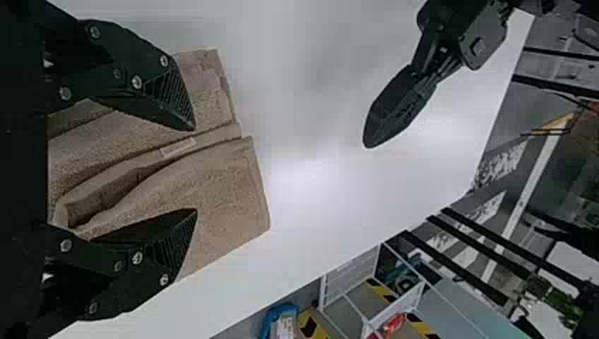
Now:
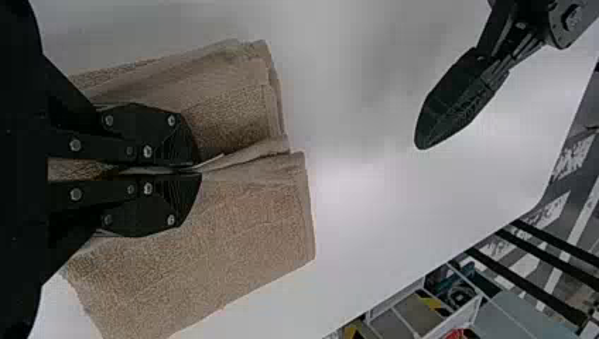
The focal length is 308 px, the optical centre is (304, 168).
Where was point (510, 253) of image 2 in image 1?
[453, 246]
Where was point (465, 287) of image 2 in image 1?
[411, 276]
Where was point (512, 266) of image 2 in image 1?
[454, 257]
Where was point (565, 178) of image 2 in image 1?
[502, 179]
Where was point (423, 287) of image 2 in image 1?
[373, 276]
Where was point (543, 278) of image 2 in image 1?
[480, 269]
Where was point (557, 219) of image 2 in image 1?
[494, 216]
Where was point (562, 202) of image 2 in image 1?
[499, 200]
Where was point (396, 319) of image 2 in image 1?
[348, 306]
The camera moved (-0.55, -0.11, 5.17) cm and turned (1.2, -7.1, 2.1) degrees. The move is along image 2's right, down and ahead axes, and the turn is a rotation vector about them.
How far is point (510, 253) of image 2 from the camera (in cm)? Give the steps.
In image 1: (453, 246)
Lens distortion: small
With the camera's turn undone = (453, 246) rotated by (-1.2, 7.1, -2.1) degrees = (508, 252)
Shift in x = 508 - 510 = -2 px, too small to triangulate
Depth by eye ~ 342.1 cm
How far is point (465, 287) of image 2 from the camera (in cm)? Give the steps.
In image 1: (411, 276)
Lens distortion: small
With the camera's turn undone = (411, 276) rotated by (-1.2, 7.1, -2.1) degrees = (461, 284)
Shift in x = 461 - 465 = -4 px, too small to triangulate
Depth by eye ~ 236.6 cm
